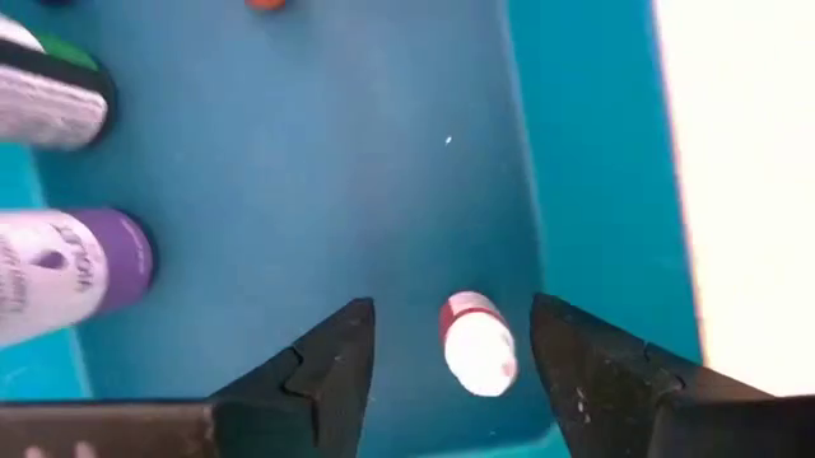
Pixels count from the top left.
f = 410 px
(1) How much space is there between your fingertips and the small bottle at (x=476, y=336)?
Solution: 1.3 cm.
